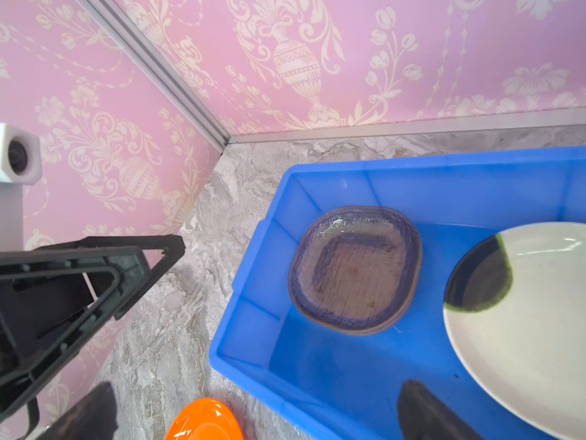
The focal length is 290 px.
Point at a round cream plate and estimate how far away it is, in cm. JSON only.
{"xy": [554, 295], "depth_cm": 23.1}
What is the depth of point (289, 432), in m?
0.32
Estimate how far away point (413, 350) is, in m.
0.28
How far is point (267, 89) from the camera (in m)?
0.54
